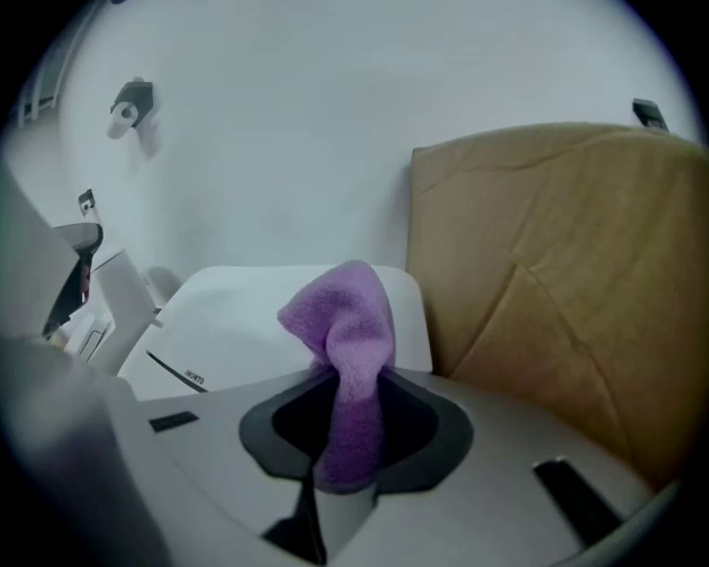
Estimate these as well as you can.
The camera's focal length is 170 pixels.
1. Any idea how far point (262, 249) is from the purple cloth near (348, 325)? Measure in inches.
19.1 in
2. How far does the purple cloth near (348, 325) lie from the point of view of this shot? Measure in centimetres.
10.0 cm
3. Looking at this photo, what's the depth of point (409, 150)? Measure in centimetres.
28.1 cm
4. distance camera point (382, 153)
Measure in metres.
0.294 m
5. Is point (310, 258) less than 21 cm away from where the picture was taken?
Nope
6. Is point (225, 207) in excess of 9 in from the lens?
Yep
